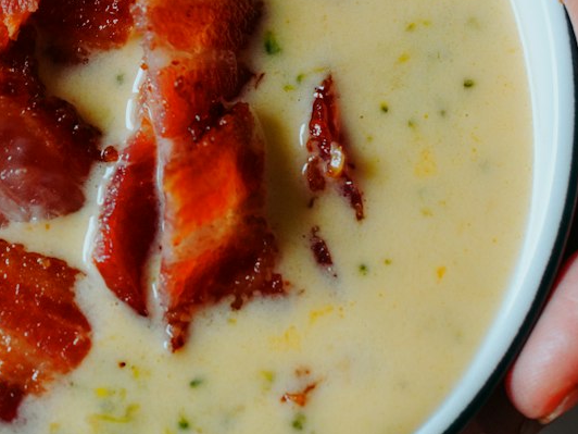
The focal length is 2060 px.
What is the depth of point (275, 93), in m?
0.304
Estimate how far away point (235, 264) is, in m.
0.300
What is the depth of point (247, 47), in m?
0.305
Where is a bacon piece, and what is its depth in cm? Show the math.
Location: (212, 221)
Edges: (179, 348), (235, 103)
Apparent size = √((235 − 179)² + (348 − 103)²) = 251 px
Physical size ≈ 3.6 cm
Depth = focal length × physical size / apparent size = 2060 × 3.6 / 251 = 29.5 cm
